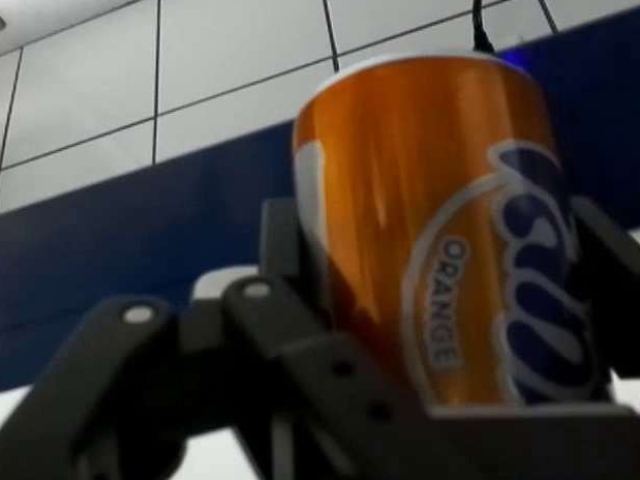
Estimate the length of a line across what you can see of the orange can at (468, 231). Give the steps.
Physical size ≈ 4.9 cm
Opposite edges: (313, 256), (568, 216)
Apparent size = sqrt((568 - 313)^2 + (256 - 216)^2) = 258 px
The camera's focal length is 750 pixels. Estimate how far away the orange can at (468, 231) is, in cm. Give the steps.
Distance = focal length * physical size / apparent size = 750 * 4.9 / 258 = 14.2 cm
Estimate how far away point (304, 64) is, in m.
0.774
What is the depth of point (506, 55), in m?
0.237
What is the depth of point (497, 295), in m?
0.129
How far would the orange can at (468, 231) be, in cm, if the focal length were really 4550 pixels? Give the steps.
Distance = focal length * physical size / apparent size = 4550 * 4.9 / 258 = 86.4 cm
